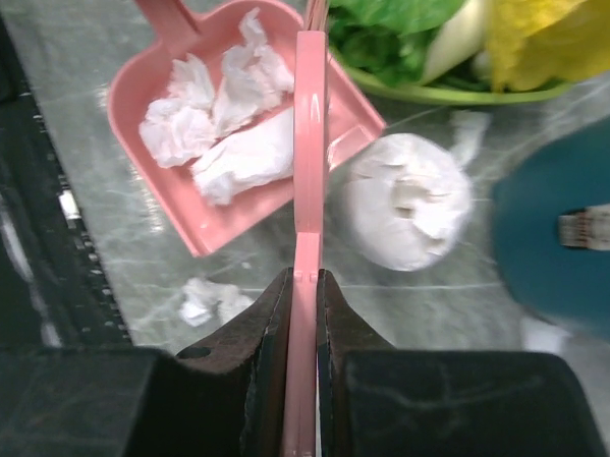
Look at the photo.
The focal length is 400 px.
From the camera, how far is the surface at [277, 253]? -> 42.8 centimetres
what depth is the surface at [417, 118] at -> 44.7 centimetres
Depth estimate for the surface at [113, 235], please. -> 41.4 centimetres
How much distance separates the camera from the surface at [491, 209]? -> 45.1 centimetres
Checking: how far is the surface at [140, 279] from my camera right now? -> 41.4 centimetres
